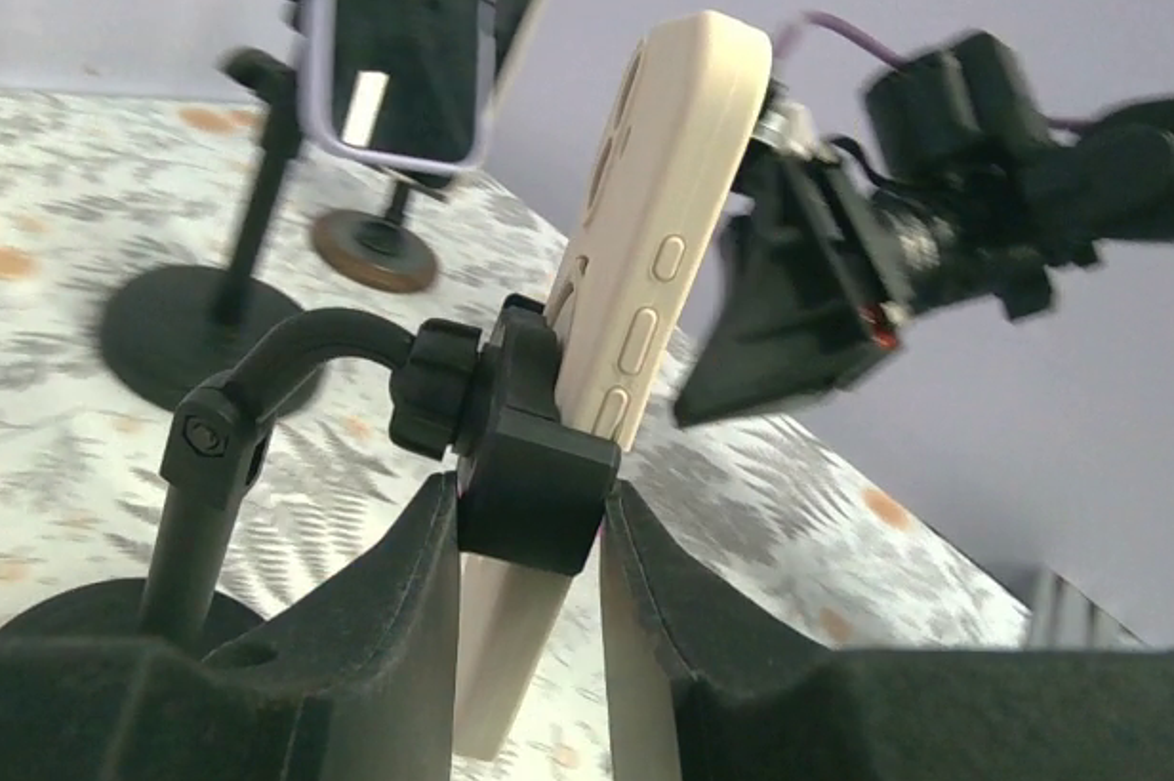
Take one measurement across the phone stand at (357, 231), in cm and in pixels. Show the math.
Actual size ≈ 7.8 cm
Edge pixels: (311, 229), (416, 234)
Size in pixels = √((416 − 311)² + (234 − 229)²) = 105 px
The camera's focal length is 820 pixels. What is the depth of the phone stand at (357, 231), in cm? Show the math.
Distance from the camera = focal length × actual size ÷ size in pixels = 820 × 7.8 ÷ 105 = 60.9 cm
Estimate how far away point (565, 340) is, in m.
0.145
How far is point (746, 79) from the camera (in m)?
0.114
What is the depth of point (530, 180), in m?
0.851
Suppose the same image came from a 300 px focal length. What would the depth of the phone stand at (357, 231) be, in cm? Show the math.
Distance from the camera = focal length × actual size ÷ size in pixels = 300 × 7.8 ÷ 105 = 22.3 cm
